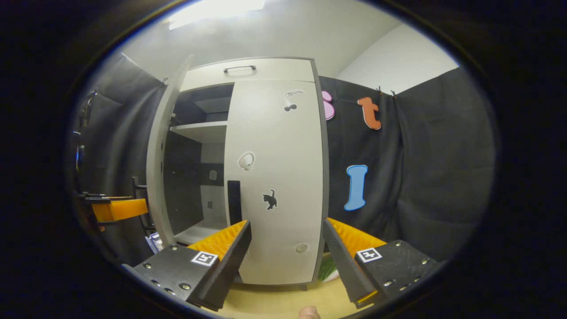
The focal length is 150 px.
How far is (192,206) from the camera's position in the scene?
51.4 centimetres

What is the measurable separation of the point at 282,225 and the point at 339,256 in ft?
0.958

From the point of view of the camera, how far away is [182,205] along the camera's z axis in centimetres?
43.8

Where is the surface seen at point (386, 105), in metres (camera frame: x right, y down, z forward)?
(0.824, -0.518, 0.832)

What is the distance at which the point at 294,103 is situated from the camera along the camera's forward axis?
38.4 cm

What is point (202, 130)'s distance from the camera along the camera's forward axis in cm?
42.8

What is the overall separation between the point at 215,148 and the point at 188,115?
0.225 meters

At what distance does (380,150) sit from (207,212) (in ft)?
3.734

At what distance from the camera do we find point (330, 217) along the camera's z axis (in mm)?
804

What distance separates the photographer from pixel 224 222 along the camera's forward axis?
0.612 m

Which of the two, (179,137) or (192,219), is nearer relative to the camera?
(179,137)

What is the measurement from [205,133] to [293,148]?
335 mm

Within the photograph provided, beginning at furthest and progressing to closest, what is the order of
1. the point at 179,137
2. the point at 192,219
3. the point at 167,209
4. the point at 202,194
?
the point at 202,194
the point at 192,219
the point at 179,137
the point at 167,209

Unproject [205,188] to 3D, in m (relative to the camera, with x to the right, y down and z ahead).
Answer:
(-0.386, 0.145, 0.613)

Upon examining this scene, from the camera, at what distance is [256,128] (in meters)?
0.369

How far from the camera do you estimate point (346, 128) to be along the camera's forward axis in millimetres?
801

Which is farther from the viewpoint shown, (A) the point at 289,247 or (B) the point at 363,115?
(B) the point at 363,115

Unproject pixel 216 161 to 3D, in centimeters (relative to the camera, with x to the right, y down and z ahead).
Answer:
(-32.4, -0.3, 62.4)

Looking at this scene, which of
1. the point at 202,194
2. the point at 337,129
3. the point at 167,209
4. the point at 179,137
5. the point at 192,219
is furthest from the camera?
the point at 337,129

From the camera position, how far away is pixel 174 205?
1.265ft

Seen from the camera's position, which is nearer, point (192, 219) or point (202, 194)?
point (192, 219)

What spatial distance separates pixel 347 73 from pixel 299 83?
1901mm

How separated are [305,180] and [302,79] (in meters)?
0.374
